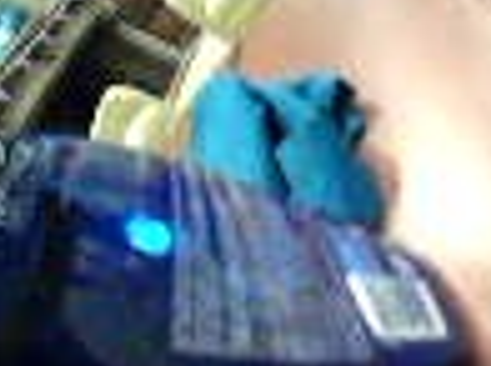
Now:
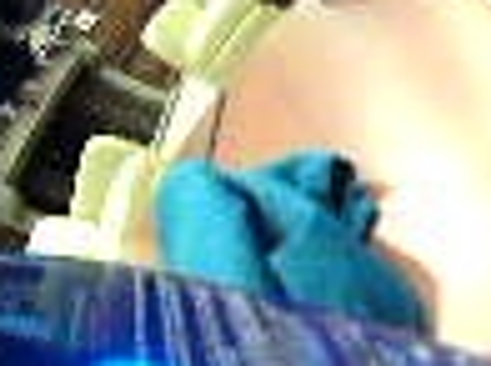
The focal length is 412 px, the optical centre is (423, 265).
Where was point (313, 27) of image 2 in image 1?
out of view
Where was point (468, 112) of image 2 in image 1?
[416, 48]
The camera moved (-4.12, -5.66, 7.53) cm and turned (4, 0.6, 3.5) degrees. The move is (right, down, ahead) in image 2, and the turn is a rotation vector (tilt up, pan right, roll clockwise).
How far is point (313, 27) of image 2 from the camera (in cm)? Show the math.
In image 1: out of view, so can't triangulate
Estimated depth ≈ 38.6 cm
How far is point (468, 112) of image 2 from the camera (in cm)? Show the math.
In image 1: (416, 48)
Lens distortion: too large to triangulate
Estimated depth ≈ 20.8 cm
